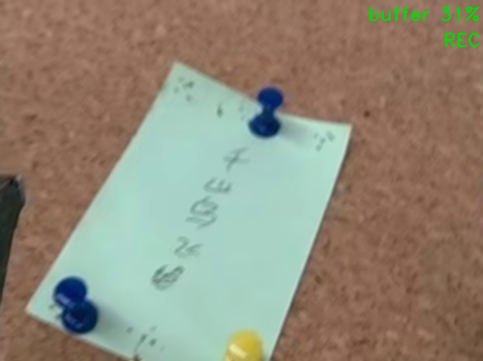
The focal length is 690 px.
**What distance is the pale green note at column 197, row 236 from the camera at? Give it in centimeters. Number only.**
15.7

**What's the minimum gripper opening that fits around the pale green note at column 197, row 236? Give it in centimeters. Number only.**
5.1

